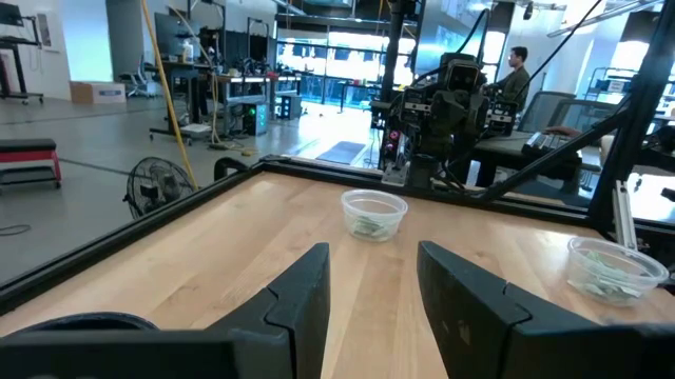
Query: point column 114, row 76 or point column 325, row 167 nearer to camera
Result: Point column 325, row 167
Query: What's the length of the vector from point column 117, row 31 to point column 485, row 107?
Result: 6.12 m
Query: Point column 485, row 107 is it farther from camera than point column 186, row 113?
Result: No
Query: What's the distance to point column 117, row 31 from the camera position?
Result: 5.01 m
